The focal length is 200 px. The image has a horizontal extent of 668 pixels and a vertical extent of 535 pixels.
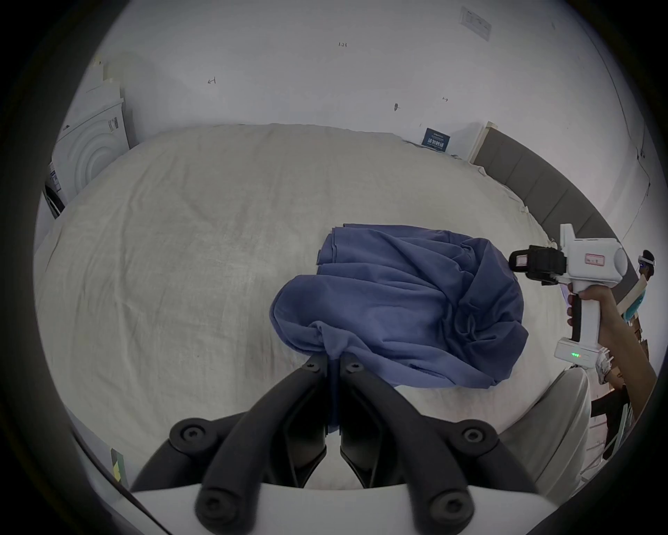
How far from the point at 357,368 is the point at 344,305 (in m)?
0.100

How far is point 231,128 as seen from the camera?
0.657 meters

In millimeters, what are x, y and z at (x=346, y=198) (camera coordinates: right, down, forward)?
(23, -134, 366)

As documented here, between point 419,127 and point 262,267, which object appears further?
point 419,127

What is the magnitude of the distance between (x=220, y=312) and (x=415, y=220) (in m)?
0.367

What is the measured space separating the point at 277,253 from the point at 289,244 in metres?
0.023

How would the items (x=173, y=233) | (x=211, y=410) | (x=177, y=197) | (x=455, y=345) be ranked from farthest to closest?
(x=177, y=197) → (x=173, y=233) → (x=455, y=345) → (x=211, y=410)

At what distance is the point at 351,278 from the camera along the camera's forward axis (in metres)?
0.206

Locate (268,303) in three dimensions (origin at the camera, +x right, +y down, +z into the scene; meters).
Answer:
(-0.076, 0.041, 0.214)

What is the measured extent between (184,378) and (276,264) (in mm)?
177

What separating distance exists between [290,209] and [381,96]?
0.940 meters

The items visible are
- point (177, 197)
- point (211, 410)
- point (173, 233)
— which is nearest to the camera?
point (211, 410)

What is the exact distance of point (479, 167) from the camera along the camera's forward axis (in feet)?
2.595

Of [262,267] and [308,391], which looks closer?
[308,391]

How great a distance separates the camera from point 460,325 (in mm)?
211

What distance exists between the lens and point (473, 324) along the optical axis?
0.664 ft

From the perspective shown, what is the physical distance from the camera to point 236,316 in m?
0.197

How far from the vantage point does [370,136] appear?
30.58 inches

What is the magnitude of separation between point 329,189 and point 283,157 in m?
0.187

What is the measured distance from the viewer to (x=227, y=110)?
0.709m

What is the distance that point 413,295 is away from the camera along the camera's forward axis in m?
0.211

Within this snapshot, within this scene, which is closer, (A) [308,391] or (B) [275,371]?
(A) [308,391]

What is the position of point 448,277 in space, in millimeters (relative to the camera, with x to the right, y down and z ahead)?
(149, 12, 231)
